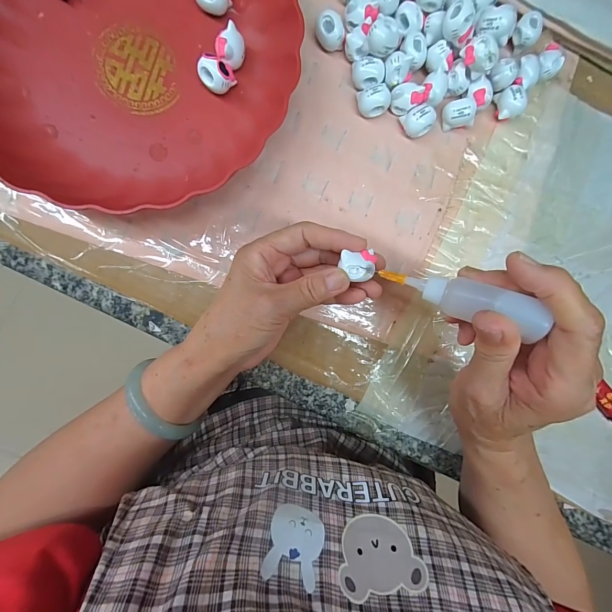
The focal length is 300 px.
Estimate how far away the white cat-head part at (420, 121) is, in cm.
25.5
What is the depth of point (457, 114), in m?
0.25
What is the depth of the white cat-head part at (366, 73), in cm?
25.1
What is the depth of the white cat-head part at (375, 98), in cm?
25.1
